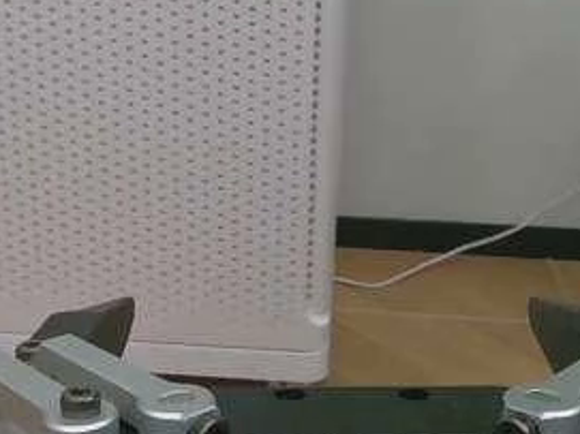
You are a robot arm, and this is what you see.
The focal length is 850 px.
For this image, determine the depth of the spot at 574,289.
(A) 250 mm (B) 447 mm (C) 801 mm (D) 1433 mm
(D)
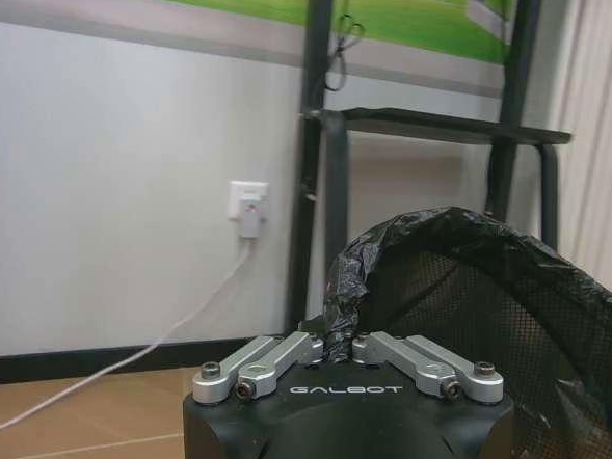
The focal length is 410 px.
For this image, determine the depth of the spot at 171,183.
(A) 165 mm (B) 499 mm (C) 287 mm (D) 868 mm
(D)
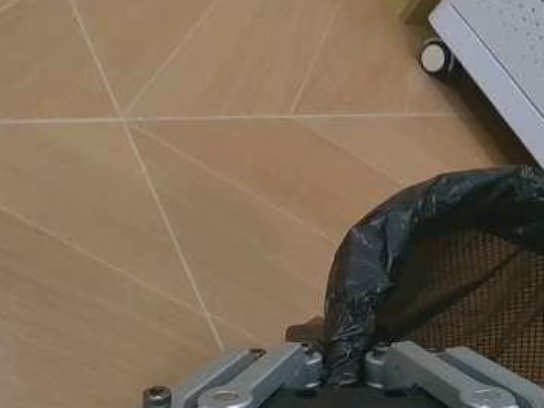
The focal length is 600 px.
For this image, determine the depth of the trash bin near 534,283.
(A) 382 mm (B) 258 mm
(B)
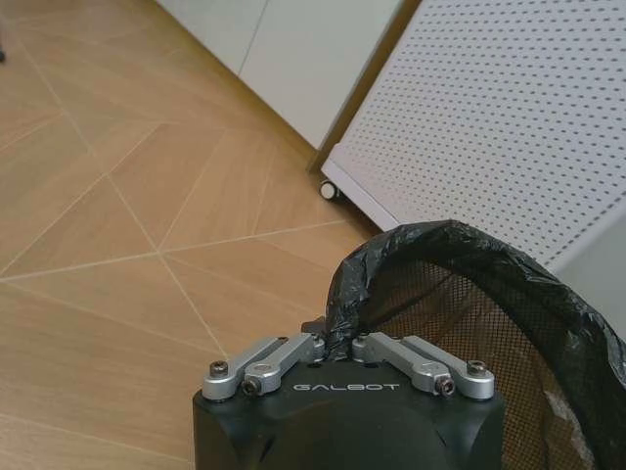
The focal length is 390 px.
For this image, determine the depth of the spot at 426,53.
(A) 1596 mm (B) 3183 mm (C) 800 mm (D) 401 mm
(C)
